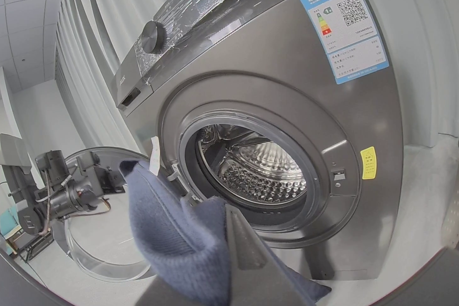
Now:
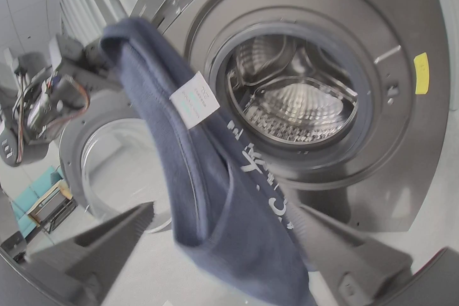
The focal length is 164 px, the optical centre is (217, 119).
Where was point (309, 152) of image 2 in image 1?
[274, 213]
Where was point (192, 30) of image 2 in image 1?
[163, 108]
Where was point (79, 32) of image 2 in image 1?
[72, 65]
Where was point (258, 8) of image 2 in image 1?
[217, 100]
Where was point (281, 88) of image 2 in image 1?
[255, 144]
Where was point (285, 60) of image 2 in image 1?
hidden
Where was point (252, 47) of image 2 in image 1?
hidden
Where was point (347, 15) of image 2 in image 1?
[294, 114]
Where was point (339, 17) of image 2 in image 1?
[287, 115]
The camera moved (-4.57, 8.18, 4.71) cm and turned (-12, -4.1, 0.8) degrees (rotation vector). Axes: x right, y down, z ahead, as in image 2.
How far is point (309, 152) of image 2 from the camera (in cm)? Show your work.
In image 1: (274, 213)
Lens distortion: too large to triangulate
Depth ≈ 37.4 cm
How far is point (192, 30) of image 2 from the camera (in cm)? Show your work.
In image 1: (163, 108)
Lens distortion: too large to triangulate
Depth ≈ 30.7 cm
